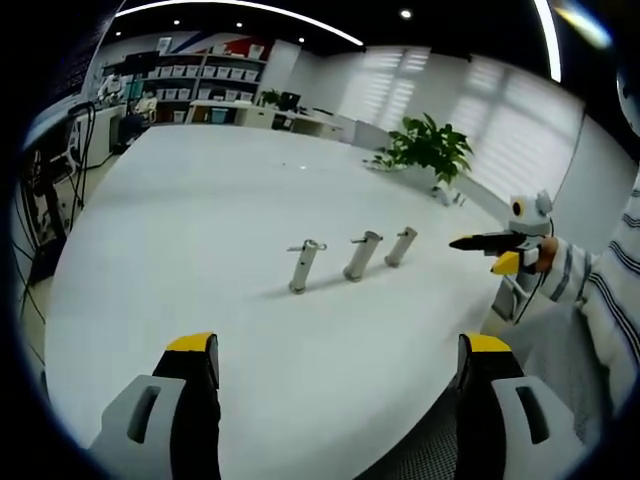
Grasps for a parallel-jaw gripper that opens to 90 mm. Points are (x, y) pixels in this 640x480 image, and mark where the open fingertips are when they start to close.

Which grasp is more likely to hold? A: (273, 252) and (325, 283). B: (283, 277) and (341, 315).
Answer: A

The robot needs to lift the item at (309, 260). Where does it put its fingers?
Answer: [[289, 257], [308, 281]]

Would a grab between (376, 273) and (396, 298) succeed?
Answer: No

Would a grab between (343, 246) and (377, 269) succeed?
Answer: Yes

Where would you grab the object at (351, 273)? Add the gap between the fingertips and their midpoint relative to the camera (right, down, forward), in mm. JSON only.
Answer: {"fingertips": [[354, 245], [371, 266]], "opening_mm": 37, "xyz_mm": [35, 13, 256]}

